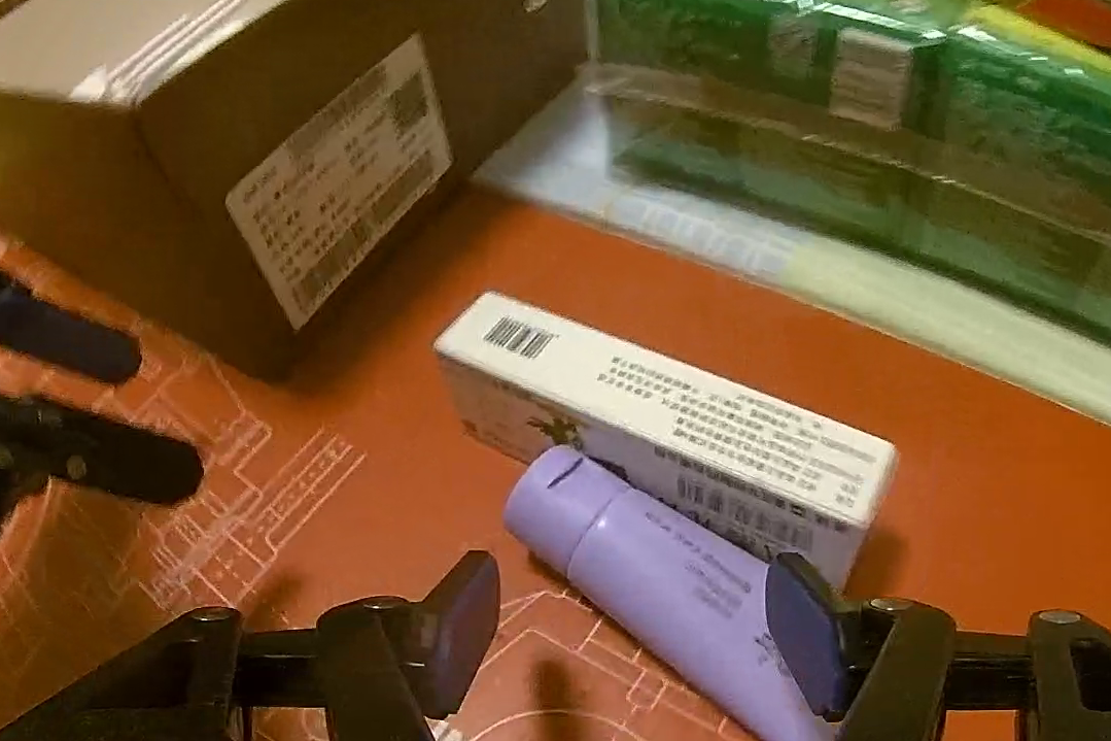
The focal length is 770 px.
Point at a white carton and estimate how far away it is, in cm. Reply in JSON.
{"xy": [767, 473], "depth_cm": 17.9}
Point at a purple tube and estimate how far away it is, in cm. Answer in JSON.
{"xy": [675, 584], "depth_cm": 17.7}
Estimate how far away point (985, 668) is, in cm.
8.1
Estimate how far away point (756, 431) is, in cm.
18.7
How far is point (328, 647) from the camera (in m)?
0.082
